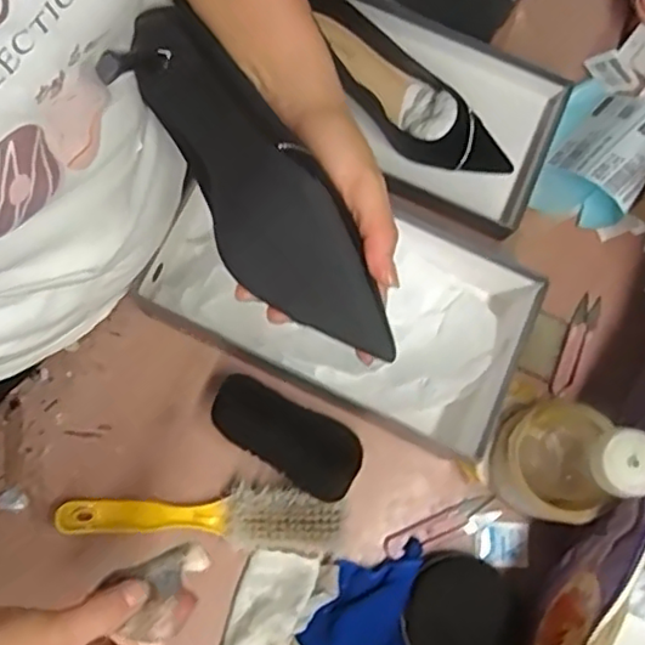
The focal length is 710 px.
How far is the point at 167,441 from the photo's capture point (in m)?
0.597

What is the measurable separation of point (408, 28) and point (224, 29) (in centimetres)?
34.3

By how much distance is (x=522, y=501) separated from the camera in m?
0.569

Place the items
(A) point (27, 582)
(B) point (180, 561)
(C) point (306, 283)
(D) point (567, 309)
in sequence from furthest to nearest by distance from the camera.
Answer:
(D) point (567, 309) > (A) point (27, 582) > (B) point (180, 561) > (C) point (306, 283)

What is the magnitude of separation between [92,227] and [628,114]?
1.718 ft

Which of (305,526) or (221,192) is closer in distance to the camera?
(221,192)

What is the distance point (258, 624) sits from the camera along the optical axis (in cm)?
56.3

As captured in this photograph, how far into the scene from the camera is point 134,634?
0.415 meters

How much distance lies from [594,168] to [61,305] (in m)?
0.478

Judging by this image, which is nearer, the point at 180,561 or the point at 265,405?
the point at 180,561

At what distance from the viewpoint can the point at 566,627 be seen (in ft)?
1.729

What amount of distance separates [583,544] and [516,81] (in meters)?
0.422

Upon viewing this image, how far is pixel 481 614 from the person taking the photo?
57.1cm

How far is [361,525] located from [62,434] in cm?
26.1

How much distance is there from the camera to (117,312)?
0.612 meters

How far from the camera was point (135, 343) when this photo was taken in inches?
24.08

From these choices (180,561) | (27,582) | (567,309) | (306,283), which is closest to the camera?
(306,283)

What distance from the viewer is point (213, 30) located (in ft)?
1.280

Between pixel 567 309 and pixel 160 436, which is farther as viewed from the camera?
pixel 567 309

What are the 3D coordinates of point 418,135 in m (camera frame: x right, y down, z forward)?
(0.086, -0.170, 0.634)

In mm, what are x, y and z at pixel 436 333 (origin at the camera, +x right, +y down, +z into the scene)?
(100, 9, 637)

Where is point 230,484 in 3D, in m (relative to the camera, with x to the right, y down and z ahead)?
(-0.077, 0.133, 0.592)

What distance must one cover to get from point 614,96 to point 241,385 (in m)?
0.451
